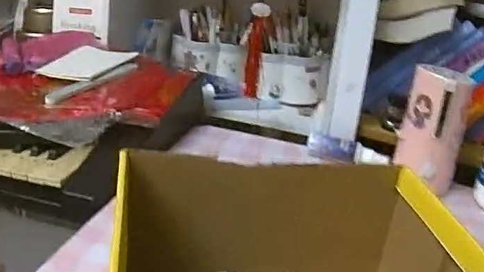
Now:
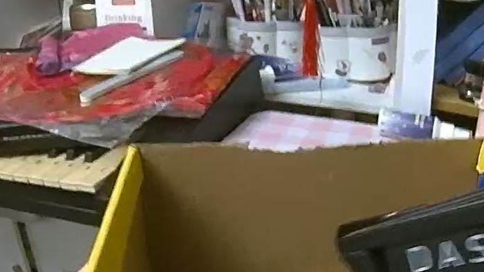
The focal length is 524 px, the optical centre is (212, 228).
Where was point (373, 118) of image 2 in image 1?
[301, 139]
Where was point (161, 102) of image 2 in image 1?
[119, 110]
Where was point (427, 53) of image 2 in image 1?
[358, 86]
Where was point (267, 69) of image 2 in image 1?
[208, 86]
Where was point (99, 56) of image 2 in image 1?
[59, 61]
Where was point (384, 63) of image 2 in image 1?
[314, 89]
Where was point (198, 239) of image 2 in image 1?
[168, 231]
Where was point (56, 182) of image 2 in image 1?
[23, 175]
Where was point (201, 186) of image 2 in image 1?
[175, 187]
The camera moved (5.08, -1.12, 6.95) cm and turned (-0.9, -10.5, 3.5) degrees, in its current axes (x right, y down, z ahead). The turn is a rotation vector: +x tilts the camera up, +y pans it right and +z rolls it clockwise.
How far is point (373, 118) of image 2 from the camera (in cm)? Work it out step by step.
Same point in image 1: (301, 139)
Lens distortion: too large to triangulate
Depth ≈ 72.2 cm
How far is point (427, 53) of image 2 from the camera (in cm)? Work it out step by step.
Same point in image 1: (358, 86)
Lens distortion: too large to triangulate
Depth ≈ 57.1 cm
